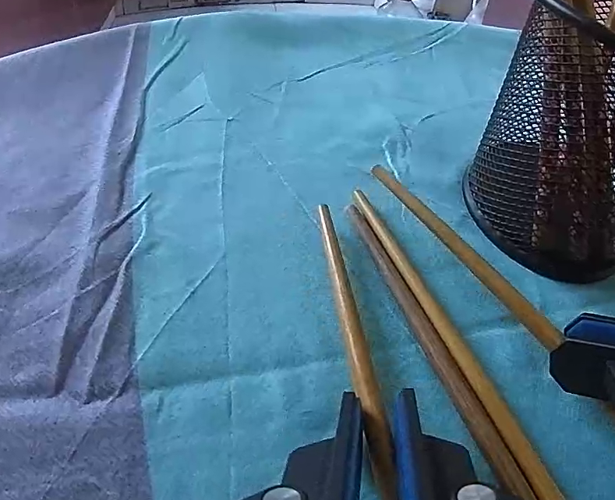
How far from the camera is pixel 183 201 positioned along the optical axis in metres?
0.18

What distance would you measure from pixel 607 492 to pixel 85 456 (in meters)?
0.15

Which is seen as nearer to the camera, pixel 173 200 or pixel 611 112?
pixel 611 112

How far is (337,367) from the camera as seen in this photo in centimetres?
13.7

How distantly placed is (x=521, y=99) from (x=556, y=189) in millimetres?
33

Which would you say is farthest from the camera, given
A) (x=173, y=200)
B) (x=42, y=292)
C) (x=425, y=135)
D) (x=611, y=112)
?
(x=425, y=135)

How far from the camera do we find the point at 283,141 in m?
0.20

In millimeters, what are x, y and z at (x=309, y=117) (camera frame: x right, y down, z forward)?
(0, -61, 217)

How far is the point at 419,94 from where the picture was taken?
238mm

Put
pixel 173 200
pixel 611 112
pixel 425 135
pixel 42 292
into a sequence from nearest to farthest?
pixel 611 112
pixel 42 292
pixel 173 200
pixel 425 135

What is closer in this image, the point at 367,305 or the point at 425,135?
the point at 367,305

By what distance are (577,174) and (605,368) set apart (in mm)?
65

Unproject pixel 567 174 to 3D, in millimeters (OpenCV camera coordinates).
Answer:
(85, -27, 142)

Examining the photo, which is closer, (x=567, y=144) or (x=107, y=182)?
(x=567, y=144)

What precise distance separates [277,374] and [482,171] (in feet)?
0.36

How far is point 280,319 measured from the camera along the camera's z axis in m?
0.15

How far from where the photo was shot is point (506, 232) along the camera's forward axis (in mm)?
169

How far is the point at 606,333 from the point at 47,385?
16.6 cm

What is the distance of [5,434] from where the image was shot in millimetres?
113

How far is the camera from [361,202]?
181 millimetres

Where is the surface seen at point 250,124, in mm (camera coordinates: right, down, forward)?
(-26, -56, 210)

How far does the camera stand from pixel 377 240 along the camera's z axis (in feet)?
0.56
